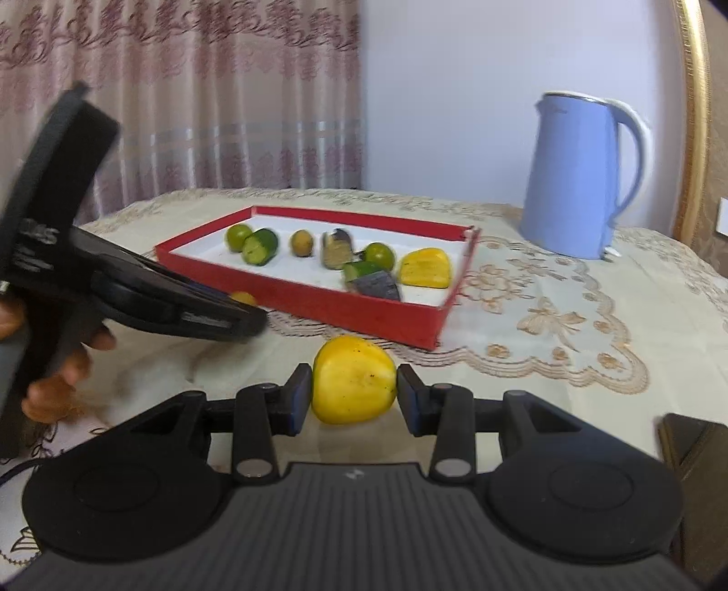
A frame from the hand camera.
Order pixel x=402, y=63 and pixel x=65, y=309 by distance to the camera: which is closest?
Pixel x=65, y=309
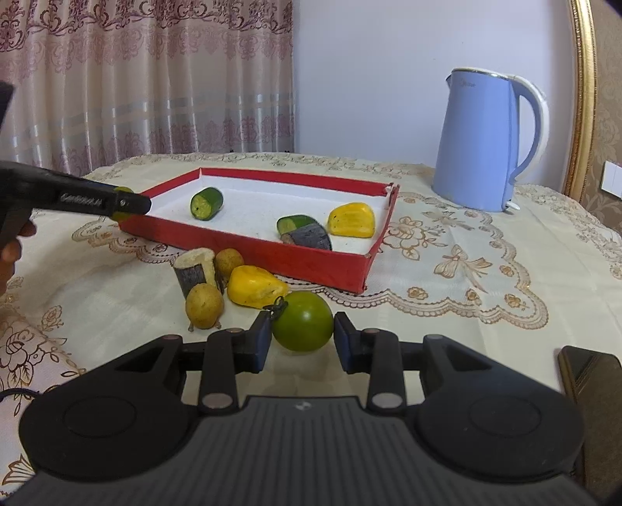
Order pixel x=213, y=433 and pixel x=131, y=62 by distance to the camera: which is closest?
Pixel x=213, y=433
